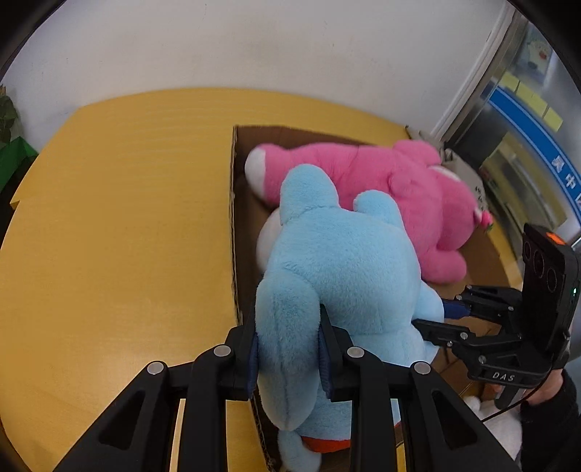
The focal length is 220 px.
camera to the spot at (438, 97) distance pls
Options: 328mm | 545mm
545mm
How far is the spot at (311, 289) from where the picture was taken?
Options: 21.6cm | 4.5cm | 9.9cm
9.9cm
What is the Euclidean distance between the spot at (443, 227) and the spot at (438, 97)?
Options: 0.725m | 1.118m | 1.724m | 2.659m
0.725m
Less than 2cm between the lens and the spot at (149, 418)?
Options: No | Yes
No
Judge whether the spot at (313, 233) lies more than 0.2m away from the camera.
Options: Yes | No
No
